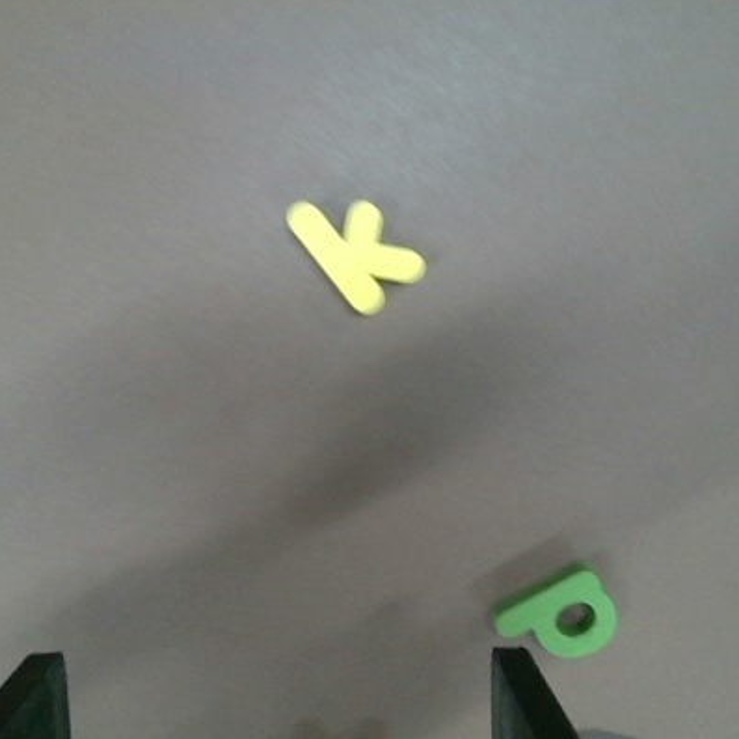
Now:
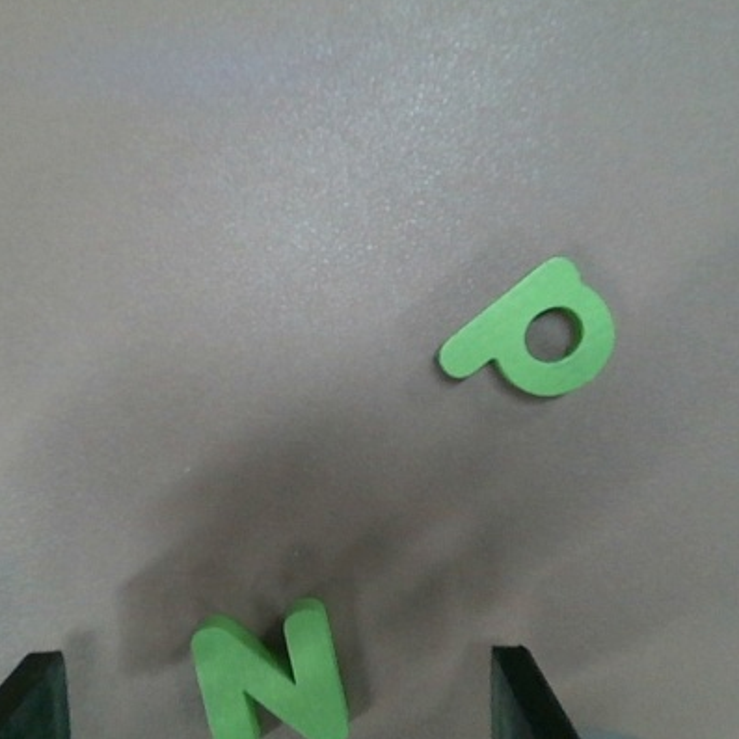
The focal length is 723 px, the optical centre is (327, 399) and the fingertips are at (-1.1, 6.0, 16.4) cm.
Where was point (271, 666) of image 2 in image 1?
out of view
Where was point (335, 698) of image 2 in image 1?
out of view
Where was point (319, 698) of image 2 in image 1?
out of view
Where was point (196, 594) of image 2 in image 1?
[292, 738]
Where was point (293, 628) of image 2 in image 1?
out of view
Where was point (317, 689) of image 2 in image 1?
out of view
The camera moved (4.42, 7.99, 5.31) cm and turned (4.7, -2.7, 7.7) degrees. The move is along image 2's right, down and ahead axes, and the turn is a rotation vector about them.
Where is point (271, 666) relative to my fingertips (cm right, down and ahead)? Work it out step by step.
In image 1: out of view, so can't triangulate
Estimated depth ≈ 15.3 cm
Right of the camera = (x - centre x) × depth / focal length = (271 - 327) × 15.3 / 723 = -1.2 cm
Down from the camera = (y - centre y) × depth / focal length = (666 - 399) × 15.3 / 723 = 5.7 cm
From the fingertips = (right, down, depth) - fingertips = (-1.2, 5.7, 15.3) - (-1.1, 6.0, 16.4) = (-0.1, -0.3, -1.1) cm
Between the fingers? yes
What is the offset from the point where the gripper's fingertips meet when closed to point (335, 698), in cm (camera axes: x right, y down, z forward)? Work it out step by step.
In image 1: out of view, so can't triangulate
Estimated depth ≈ 15.2 cm
Right of the camera = (x - centre x) × depth / focal length = (335 - 327) × 15.2 / 723 = 0.2 cm
Down from the camera = (y - centre y) × depth / focal length = (698 - 399) × 15.2 / 723 = 6.3 cm
From the fingertips = (right, down, depth) - fingertips = (0.2, 6.3, 15.2) - (-1.1, 6.0, 16.4) = (1.3, 0.3, -1.2) cm
Between the fingers? yes
